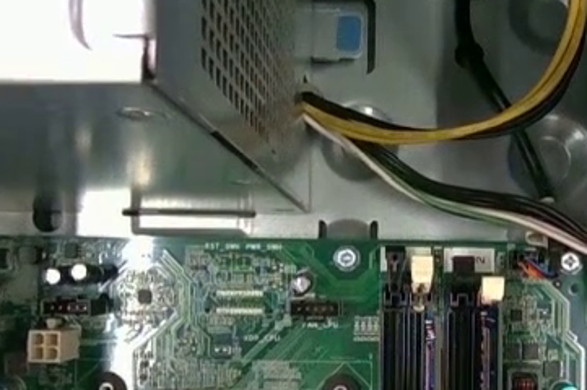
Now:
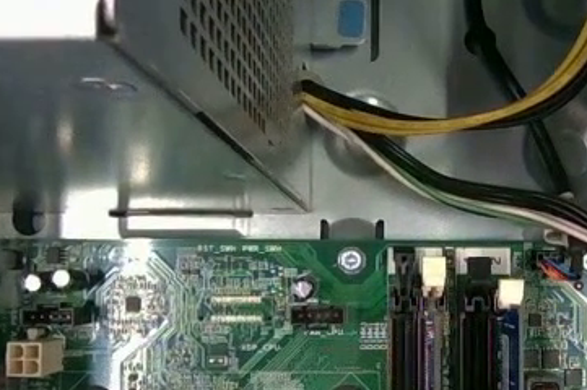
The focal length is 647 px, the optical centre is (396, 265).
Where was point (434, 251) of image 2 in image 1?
[424, 250]
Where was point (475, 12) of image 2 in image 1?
[464, 28]
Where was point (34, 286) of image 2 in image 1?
[54, 279]
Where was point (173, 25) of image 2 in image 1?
[196, 62]
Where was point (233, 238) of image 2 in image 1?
[237, 236]
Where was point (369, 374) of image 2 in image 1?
[362, 364]
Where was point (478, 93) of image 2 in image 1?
[467, 103]
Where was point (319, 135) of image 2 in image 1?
[318, 142]
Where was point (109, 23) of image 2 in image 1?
[151, 70]
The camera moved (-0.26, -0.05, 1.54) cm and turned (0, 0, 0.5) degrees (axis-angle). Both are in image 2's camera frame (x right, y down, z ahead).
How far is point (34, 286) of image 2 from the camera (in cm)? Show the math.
In image 1: (54, 279)
Lens distortion: small
With the camera's turn undone = (54, 279) rotated by (0, 0, -0.5) degrees = (54, 282)
Parallax in x = 54 - 34 = 20 px
Pixels from centre = 54 - 396 = -342 px
Depth = (focal length · move right - pixels from centre · move ahead) / parallax = (647 · (-0.26) - (-342) · 1.54) / 20 = (-168.22 - (-526.68)) / 20 = 358.46 / 20 = 17.9 cm
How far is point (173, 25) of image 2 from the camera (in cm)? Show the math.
In image 1: (196, 62)
Lens distortion: small
With the camera's turn undone = (196, 62) rotated by (0, 0, -0.5) degrees = (194, 64)
Parallax in y = 64 - 25 = 39 px
Pixels from centre = 64 - 265 = -201 px
Depth = (focal length · move down - pixels from centre · move ahead) / parallax = (647 · (-0.05) - (-201) · 1.54) / 39 = (-32.35 - (-309.54)) / 39 = 277.19 / 39 = 7.1 cm
